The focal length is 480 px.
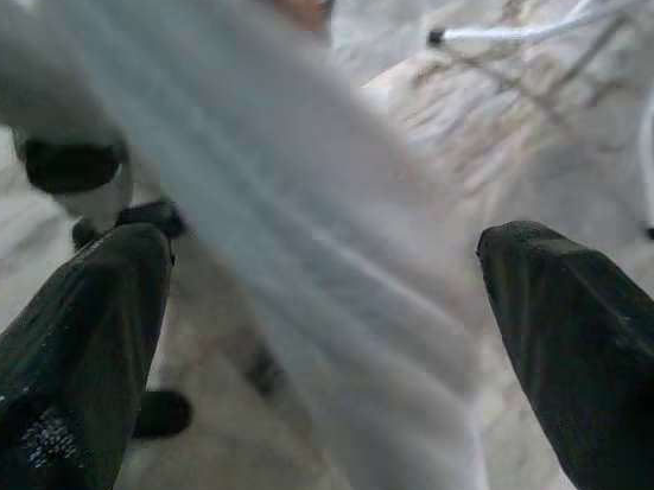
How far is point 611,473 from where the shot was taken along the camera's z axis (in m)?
0.067

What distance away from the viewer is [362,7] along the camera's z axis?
97.8cm

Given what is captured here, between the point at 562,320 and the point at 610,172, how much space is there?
3.371 ft

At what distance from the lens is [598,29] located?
1048mm

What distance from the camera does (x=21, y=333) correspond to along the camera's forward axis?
0.063m

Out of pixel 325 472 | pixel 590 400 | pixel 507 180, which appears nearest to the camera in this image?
pixel 590 400

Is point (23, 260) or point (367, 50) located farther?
point (367, 50)

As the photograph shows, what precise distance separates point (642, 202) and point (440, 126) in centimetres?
41.7

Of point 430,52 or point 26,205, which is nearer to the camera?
point 26,205

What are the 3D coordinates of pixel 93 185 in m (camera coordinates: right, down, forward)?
(-0.229, -0.058, 0.461)

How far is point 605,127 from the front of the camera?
0.975 metres

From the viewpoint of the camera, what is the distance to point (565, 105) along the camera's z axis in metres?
0.978

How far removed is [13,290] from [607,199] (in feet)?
3.472

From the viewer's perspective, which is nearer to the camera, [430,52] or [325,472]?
[325,472]

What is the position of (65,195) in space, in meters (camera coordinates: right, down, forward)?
(-0.251, -0.048, 0.451)

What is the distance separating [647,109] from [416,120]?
15.34 inches

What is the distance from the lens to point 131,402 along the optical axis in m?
0.079

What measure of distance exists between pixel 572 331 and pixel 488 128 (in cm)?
94.2

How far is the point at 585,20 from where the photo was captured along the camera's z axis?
2.722 ft

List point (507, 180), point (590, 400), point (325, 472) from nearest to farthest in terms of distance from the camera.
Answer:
1. point (590, 400)
2. point (325, 472)
3. point (507, 180)

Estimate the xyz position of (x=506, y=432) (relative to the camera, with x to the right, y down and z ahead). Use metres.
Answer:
(0.288, 0.302, 0.786)

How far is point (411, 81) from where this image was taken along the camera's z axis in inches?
37.21
